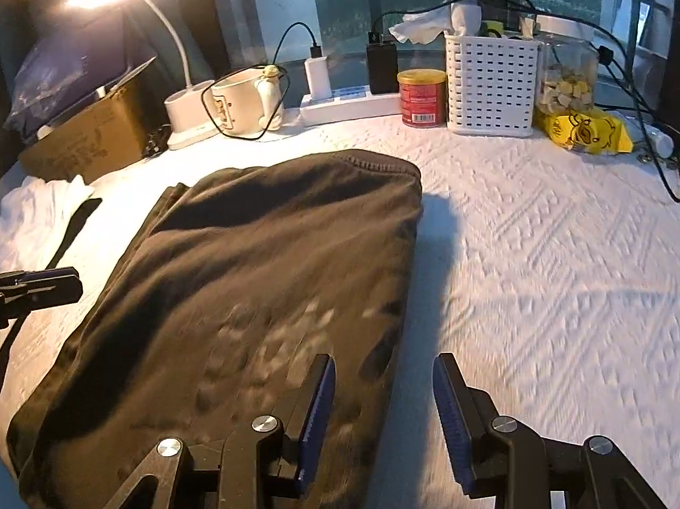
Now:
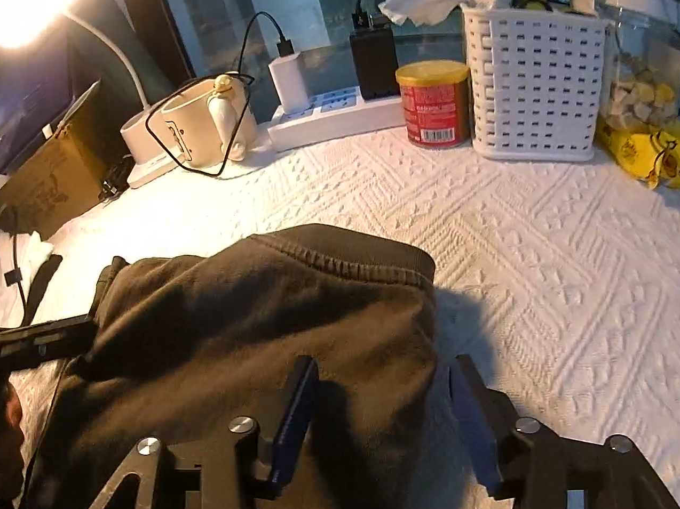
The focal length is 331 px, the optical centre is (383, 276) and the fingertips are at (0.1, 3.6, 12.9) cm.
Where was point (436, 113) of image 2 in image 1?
[423, 102]
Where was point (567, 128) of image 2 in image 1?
[511, 113]
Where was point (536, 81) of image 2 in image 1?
[489, 82]
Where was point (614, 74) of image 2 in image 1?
[543, 77]
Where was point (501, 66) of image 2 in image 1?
[467, 72]
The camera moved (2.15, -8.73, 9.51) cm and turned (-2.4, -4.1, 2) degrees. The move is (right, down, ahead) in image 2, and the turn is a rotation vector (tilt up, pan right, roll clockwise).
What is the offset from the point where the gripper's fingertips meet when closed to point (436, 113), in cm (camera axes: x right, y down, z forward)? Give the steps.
In image 1: (423, 102)
Lens distortion: too large to triangulate
Depth by eye ≈ 22.3 cm
Right of the camera ≈ 4.0 cm
Down from the camera ≈ -12.2 cm
Offset = (right, down, depth) - fingertips = (4.0, -12.2, 22.3) - (0.1, 3.6, 12.9) = (3.9, -15.8, 9.4) cm
Between the fingers? no
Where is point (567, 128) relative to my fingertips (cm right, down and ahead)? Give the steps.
In image 1: (511, 113)
Lens distortion: too large to triangulate
Depth by eye ≈ 19.0 cm
Right of the camera ≈ 13.0 cm
Down from the camera ≈ -10.5 cm
Offset = (right, down, depth) - fingertips = (13.0, -10.5, 19.0) - (0.1, 3.6, 12.9) = (12.9, -14.1, 6.1) cm
Between the fingers? no
